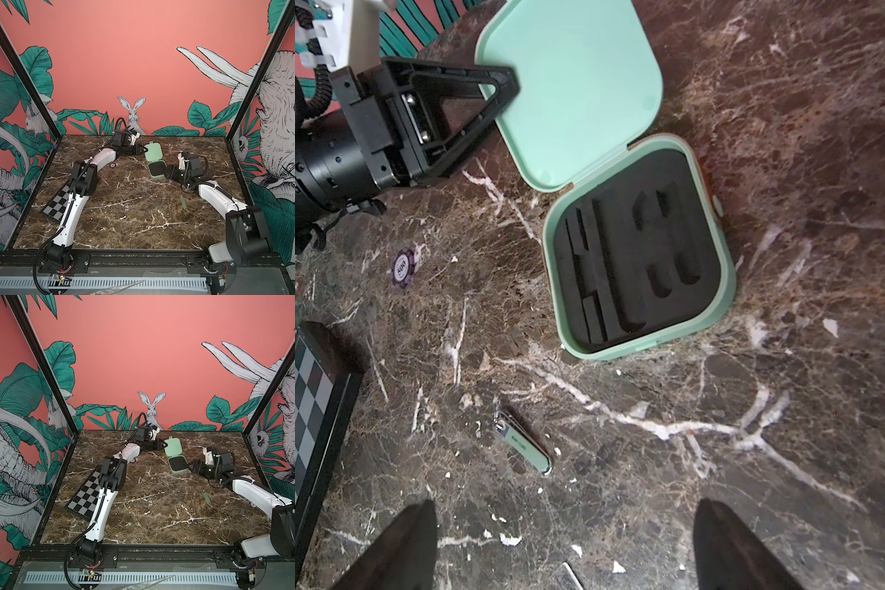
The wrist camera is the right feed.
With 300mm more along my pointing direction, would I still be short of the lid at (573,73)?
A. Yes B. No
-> B
